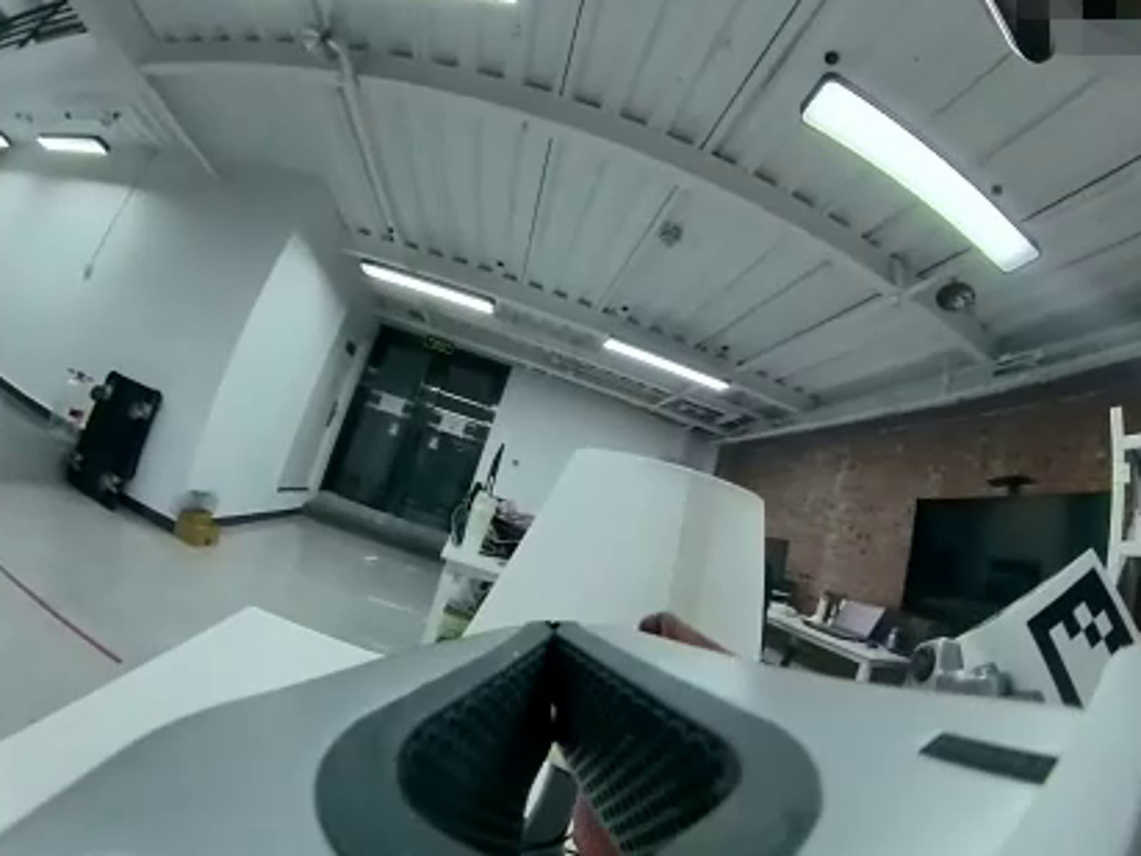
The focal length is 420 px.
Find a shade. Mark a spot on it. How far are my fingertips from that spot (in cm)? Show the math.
Where the fingertips would meet: at (572, 617), depth ≈ 11.0 cm
Shade: at (627, 549), depth ≈ 21.0 cm
Forward = object depth - fingertip depth = 21.0 - 11.0 = 10.0 cm
Right of the fingertips ≈ 3.6 cm
Down from the fingertips ≈ 1.1 cm
Total distance = sqrt(forward^2 + right^2 + down^2) = sqrt(10.0^2 + 3.6^2 + 1.1^2) = 10.7 cm
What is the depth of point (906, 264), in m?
1.80
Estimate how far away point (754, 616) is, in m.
0.21
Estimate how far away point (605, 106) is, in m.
1.64
